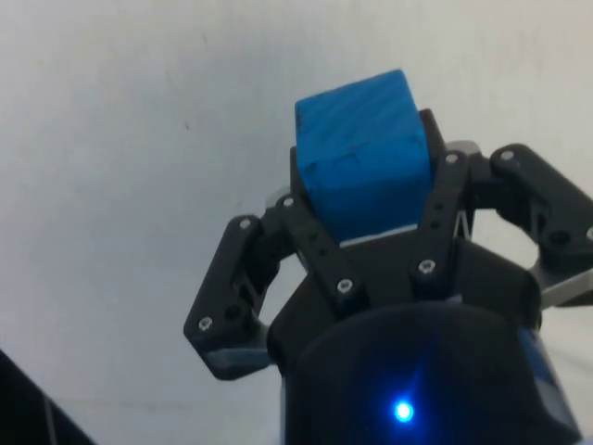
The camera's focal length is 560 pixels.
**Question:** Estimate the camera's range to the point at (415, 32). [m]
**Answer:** 0.379 m

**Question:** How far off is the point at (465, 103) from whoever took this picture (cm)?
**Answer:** 41.6 cm

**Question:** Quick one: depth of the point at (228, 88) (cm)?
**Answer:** 40.3 cm

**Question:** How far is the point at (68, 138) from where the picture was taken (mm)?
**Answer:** 429 mm

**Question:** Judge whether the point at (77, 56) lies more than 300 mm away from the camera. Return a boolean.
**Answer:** True

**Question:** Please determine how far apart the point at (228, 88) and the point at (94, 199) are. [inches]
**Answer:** 6.1 in

